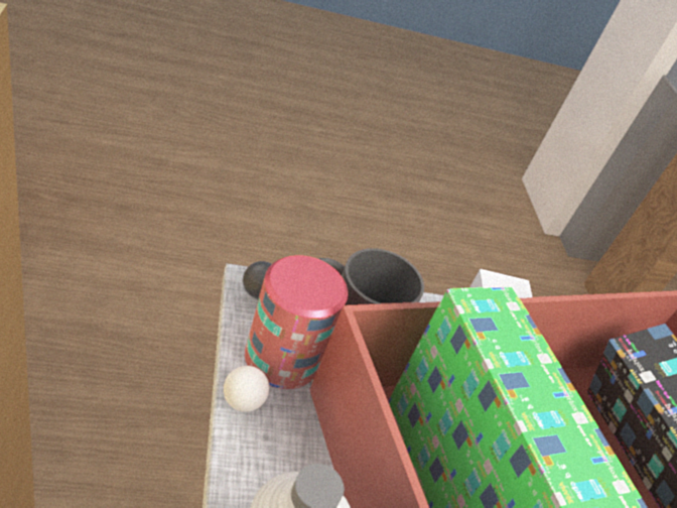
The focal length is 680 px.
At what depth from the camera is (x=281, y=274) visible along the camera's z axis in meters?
0.59

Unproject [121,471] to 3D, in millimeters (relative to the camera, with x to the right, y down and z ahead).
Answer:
(-441, 441, 1394)

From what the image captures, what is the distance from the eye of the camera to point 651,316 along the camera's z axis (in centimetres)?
72.8

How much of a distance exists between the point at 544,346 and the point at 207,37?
2580mm

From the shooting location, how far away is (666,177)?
1.95 m

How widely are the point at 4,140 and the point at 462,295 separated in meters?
0.42

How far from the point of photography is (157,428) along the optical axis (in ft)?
4.87

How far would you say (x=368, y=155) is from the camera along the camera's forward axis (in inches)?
98.13

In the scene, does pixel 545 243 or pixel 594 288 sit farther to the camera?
pixel 545 243

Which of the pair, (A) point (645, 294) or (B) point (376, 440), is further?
(A) point (645, 294)

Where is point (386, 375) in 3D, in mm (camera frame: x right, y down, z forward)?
(46, 117, 658)

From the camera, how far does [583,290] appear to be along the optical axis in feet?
7.37

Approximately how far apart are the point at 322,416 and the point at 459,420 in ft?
0.46

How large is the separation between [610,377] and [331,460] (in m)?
0.30

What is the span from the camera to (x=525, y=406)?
473mm

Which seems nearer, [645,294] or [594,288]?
[645,294]

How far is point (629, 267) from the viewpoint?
6.729ft
